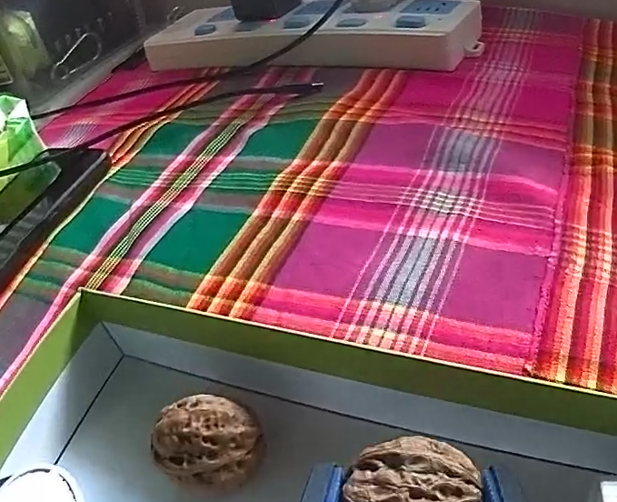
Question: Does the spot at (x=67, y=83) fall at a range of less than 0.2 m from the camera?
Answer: no

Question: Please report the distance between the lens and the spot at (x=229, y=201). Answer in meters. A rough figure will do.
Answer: about 0.26 m

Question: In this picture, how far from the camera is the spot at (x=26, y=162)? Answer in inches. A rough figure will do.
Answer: about 13 in

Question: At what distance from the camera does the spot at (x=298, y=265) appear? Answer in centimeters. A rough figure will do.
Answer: about 21 cm

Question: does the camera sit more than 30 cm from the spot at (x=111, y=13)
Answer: yes

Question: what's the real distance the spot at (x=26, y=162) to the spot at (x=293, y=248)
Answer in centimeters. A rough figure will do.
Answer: about 22 cm

